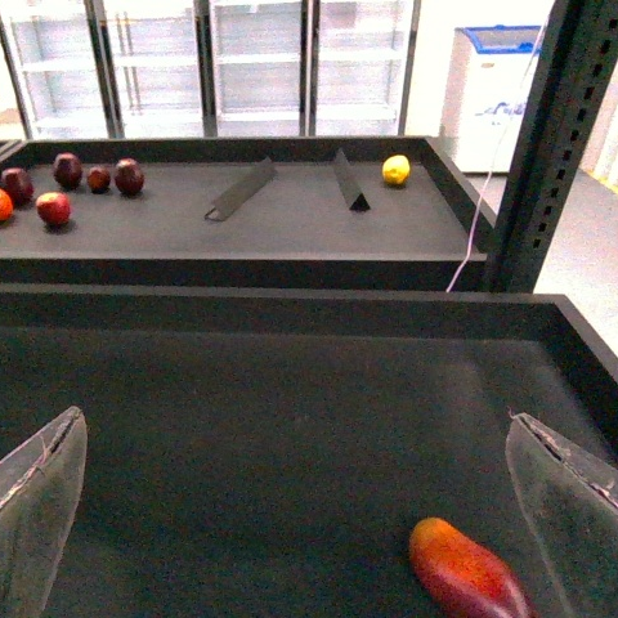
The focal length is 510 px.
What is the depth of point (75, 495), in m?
0.116
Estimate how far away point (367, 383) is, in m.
0.720
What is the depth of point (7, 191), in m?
1.251
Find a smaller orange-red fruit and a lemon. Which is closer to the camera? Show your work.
Smaller orange-red fruit: at (466, 565), depth ≈ 44.9 cm
Lemon: at (397, 169), depth ≈ 129.9 cm
Compare the depths: 44.9 < 129.9
Closer to the camera: smaller orange-red fruit
